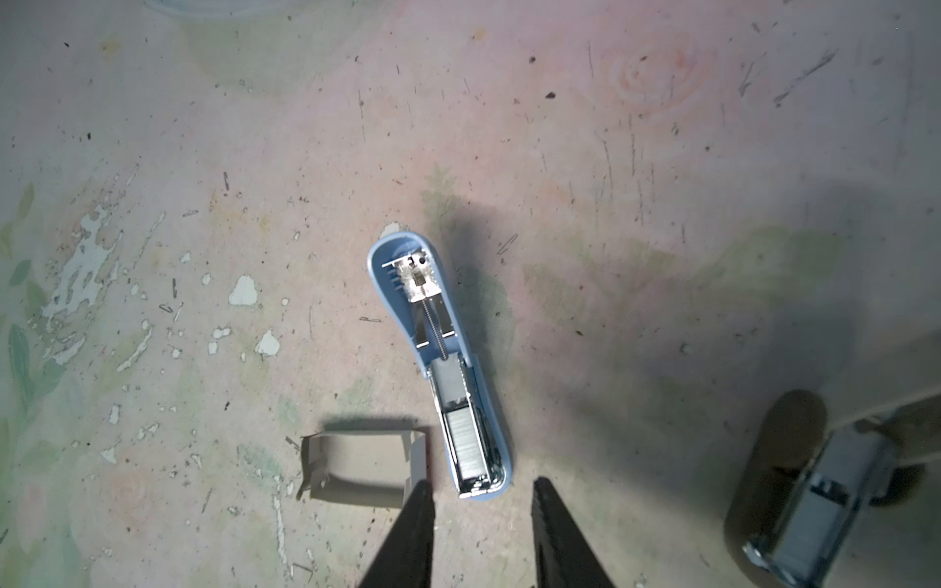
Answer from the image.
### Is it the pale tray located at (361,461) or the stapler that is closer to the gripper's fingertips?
the stapler

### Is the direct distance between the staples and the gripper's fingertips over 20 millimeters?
yes

